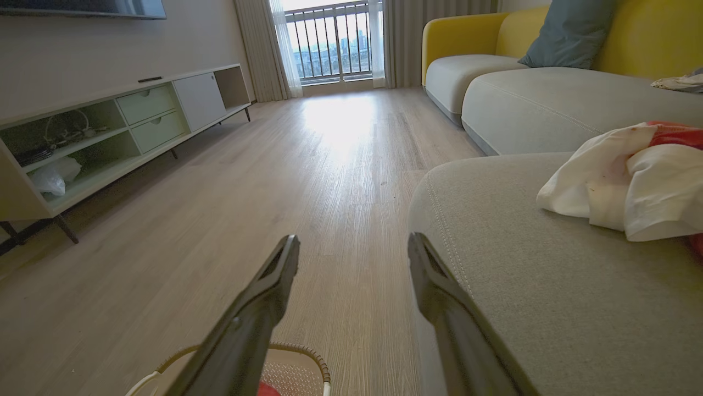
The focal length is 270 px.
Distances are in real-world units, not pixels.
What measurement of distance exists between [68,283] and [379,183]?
1.176m

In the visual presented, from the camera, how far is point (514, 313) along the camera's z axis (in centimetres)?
23.4

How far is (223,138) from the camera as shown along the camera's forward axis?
217.7 cm

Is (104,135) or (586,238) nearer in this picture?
(586,238)

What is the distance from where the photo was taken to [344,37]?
3.327m

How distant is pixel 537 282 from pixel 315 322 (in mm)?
520

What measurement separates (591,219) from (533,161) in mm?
200

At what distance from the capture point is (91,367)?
0.607 meters

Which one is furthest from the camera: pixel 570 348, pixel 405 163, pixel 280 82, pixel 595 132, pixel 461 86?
pixel 280 82

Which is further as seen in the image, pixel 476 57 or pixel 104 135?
pixel 476 57

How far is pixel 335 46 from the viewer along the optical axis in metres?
3.390

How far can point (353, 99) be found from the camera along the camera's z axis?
9.595 feet

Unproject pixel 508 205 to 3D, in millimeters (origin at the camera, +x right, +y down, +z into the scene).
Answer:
(204, 10, 350)

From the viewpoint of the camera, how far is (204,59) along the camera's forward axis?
2475 millimetres

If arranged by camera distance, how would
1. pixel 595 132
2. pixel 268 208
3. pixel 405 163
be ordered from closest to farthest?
pixel 595 132 < pixel 268 208 < pixel 405 163

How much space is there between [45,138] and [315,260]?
1.273 metres

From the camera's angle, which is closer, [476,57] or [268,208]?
[268,208]

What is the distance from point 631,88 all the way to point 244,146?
197.8cm

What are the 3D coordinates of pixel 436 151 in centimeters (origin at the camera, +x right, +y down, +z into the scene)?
(45.9, -24.5, 144.6)

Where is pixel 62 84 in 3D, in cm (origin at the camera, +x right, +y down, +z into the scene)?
(-144.9, -57.4, 130.8)

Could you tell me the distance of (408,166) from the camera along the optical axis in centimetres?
133.2

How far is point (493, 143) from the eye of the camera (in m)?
1.132

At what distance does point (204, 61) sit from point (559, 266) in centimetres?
298.3
